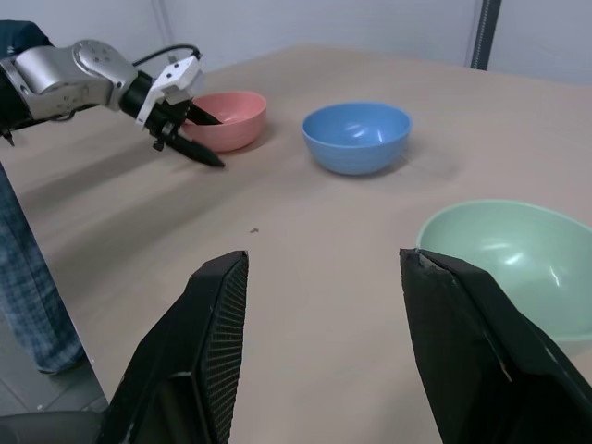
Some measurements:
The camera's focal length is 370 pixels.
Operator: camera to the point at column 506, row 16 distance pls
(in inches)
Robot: 30.3 in
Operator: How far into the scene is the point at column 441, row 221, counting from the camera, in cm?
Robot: 28.1 cm
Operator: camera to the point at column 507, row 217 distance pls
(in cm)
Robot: 28.9 cm
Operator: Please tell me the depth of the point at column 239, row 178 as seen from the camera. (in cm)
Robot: 45.6 cm
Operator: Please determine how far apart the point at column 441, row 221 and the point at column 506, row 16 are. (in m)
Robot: 0.743 m
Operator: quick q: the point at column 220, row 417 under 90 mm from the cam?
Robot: Yep
